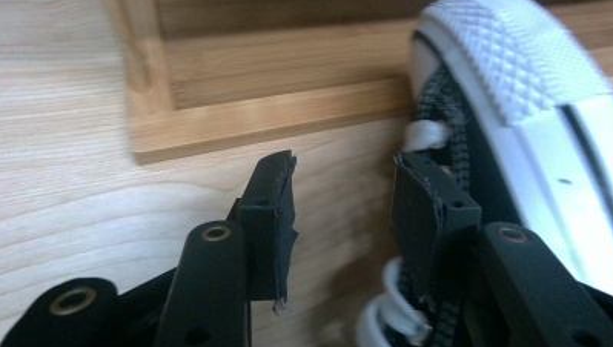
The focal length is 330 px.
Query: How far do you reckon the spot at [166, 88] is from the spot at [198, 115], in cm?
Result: roughly 2.3 cm
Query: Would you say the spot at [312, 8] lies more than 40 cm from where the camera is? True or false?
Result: false
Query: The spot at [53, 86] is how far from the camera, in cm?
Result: roughly 16.1 cm
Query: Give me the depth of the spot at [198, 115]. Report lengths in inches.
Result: roughly 6.1 in
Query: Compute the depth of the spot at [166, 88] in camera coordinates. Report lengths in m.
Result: roughly 0.159 m
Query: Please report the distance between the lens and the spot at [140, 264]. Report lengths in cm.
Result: roughly 12.8 cm
